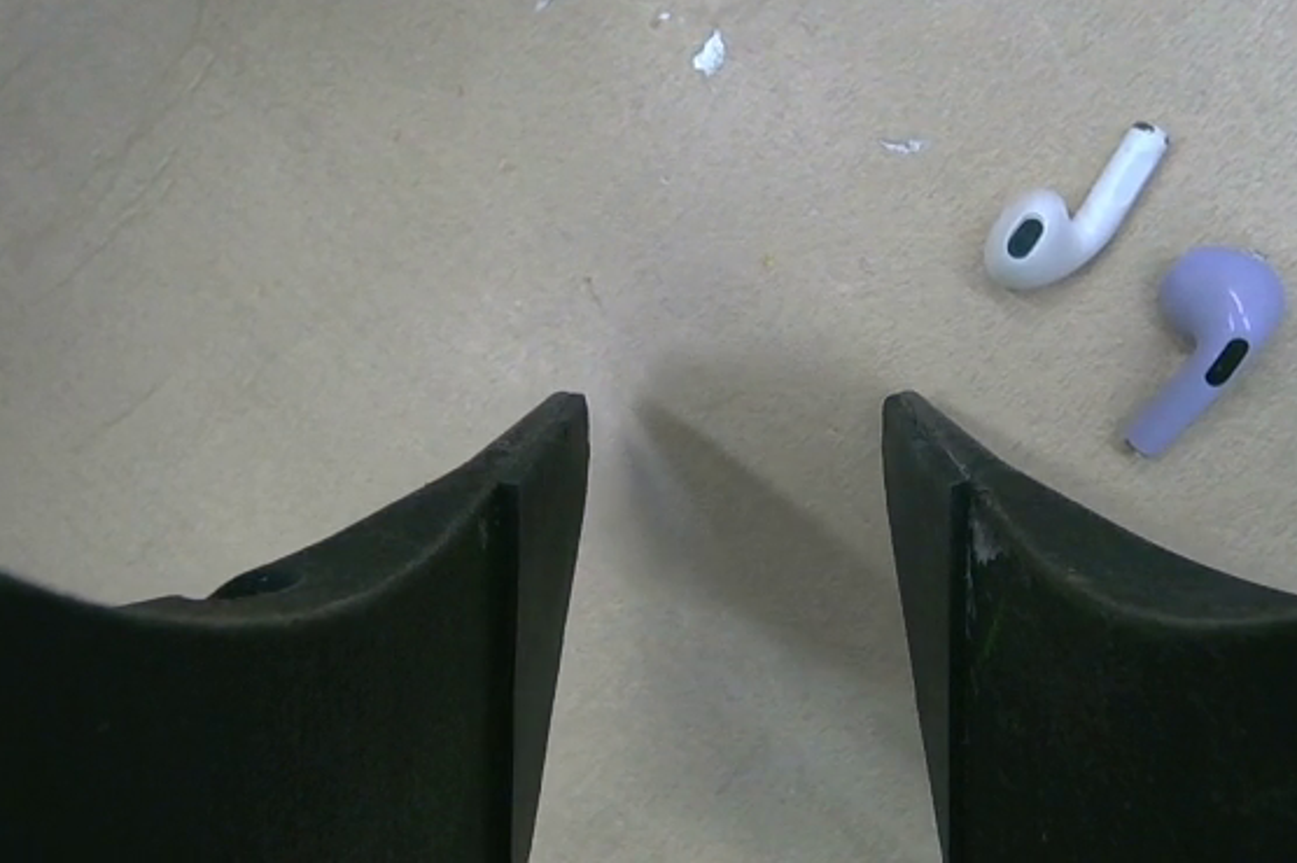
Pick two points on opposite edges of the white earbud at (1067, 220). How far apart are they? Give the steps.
Actual size ≈ 3.1 cm
Edge pixels: (988, 271), (1161, 162)
Size in pixels = √((1161 − 988)² + (271 − 162)²) = 204 px
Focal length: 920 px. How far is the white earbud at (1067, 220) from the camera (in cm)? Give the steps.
Distance from the camera = focal length × actual size ÷ size in pixels = 920 × 3.1 ÷ 204 = 14.0 cm
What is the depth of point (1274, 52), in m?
0.135
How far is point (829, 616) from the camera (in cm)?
15.8
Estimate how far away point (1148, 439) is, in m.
0.139
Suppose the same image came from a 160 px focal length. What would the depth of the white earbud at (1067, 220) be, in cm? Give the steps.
Distance from the camera = focal length × actual size ÷ size in pixels = 160 × 3.1 ÷ 204 = 2.4 cm
